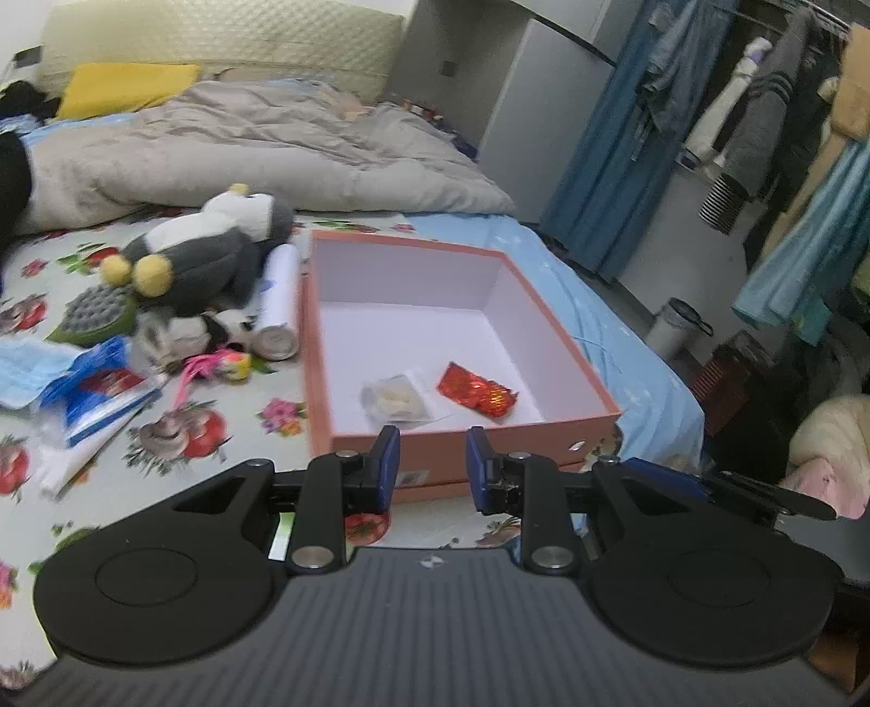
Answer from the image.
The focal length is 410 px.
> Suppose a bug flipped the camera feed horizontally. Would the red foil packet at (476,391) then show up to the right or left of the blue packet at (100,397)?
Left.
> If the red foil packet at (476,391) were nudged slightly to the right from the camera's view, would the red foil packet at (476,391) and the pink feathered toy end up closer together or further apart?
Further apart.
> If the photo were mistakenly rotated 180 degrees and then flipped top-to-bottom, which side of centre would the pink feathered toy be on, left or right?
Right.
